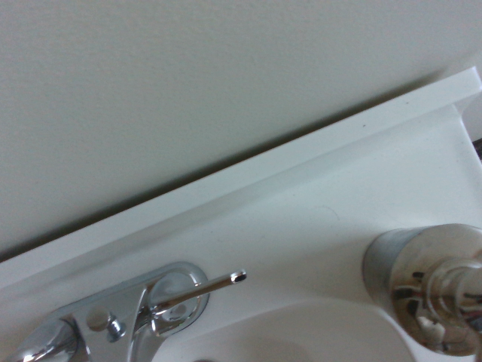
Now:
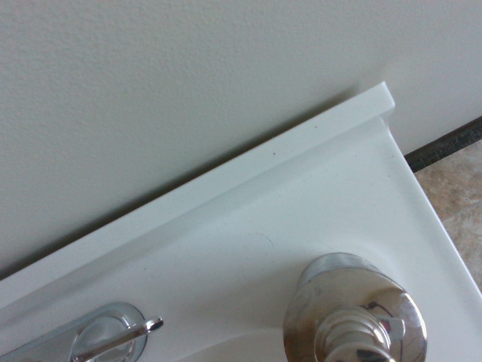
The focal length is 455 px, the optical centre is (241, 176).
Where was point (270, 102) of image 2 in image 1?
[376, 72]
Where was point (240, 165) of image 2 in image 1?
[331, 133]
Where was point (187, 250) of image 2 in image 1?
[255, 216]
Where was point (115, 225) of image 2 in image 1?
[205, 180]
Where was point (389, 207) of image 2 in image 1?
[455, 191]
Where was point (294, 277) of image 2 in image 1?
[356, 251]
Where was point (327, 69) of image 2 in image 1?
[437, 43]
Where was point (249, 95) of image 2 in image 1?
[366, 60]
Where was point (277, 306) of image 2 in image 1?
[338, 278]
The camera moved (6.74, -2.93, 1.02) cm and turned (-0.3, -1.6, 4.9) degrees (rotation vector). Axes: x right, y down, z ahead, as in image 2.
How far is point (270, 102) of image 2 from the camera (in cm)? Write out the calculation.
In image 1: (376, 72)
Lens distortion: small
Corrected for the turn = (376, 72) rotated by (0.3, 1.6, -4.9) degrees = (380, 57)
Parallax in x = 380 − 270 = 110 px
Pixels from centre = 380 − 241 = 139 px
Depth = (focal length × move right − pixels from centre × move ahead) ÷ parallax = (455 × 6.74 − 139 × 1.02) ÷ 110 = (3066.7 − 141.78) ÷ 110 = 2924.92 ÷ 110 = 26.6 cm
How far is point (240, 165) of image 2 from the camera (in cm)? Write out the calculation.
In image 1: (331, 133)
Lens distortion: small
Corrected for the turn = (331, 133) rotated by (0.3, 1.6, -4.9) degrees = (340, 122)
Parallax in x = 340 − 240 = 100 px
Pixels from centre = 340 − 241 = 99 px
Depth = (focal length × move right − pixels from centre × move ahead) ÷ parallax = (455 × 6.74 − 99 × 1.02) ÷ 100 = (3066.7 − 100.98) ÷ 100 = 2965.72 ÷ 100 = 29.7 cm
